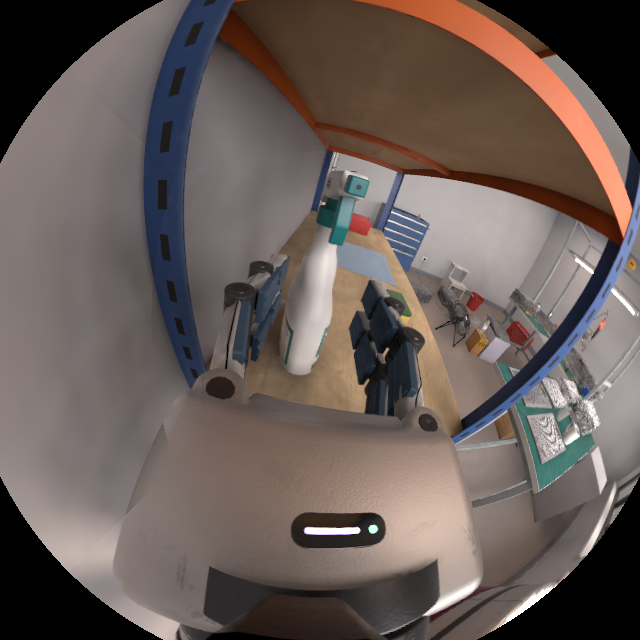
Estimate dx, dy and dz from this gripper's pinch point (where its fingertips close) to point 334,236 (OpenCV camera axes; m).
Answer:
(0.012, -0.066, 0.034)

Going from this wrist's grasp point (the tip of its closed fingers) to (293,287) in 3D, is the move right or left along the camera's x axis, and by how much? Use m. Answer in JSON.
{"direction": "left", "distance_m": 0.034}

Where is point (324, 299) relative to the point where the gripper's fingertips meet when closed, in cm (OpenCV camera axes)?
(0.4, -1.4, 9.1)

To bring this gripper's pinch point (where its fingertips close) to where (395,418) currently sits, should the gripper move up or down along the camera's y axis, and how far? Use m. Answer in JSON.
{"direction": "down", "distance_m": 0.040}

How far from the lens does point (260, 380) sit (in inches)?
11.37

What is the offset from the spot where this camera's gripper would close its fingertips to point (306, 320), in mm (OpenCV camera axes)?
(-16, 10, 93)

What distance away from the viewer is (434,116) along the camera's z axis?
0.182m

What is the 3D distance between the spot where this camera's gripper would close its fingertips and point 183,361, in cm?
16.9

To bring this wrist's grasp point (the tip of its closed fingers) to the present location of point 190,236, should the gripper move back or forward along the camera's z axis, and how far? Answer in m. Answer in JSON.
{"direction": "forward", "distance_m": 0.024}

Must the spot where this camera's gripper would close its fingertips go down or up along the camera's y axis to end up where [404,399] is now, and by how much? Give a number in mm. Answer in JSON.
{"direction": "down", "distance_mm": 39}

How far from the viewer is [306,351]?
0.271 meters

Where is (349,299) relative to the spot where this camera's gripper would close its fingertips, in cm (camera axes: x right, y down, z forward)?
(6.9, -4.0, 35.5)

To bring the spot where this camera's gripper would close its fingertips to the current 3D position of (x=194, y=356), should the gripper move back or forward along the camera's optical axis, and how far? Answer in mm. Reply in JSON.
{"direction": "forward", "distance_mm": 41}

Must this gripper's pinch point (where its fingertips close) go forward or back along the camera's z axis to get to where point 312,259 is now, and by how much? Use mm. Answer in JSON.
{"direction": "forward", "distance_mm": 80}

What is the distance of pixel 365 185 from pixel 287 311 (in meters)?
0.176

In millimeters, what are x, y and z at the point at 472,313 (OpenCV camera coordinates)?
(2614, -111, 3037)

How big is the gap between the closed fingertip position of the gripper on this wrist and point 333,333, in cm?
25.6

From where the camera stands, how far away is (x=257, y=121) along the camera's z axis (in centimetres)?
18.7

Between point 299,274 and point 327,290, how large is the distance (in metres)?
0.045

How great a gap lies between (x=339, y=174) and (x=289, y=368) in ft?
0.820
